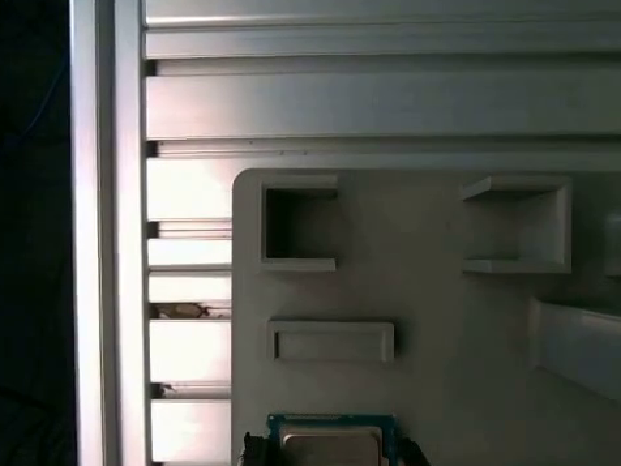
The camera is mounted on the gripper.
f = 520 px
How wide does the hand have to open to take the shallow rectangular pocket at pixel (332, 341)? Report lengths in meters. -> About 0.018 meters
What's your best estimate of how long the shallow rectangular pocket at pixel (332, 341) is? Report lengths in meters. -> About 0.058 meters
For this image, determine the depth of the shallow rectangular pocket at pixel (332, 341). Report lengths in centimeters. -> About 23.6 centimeters
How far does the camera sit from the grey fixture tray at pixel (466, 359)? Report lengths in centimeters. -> About 24.3 centimeters
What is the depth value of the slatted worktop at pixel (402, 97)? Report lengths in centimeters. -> About 24.9 centimeters
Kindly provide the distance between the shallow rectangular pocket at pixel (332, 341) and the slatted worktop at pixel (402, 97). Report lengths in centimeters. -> About 12.2 centimeters
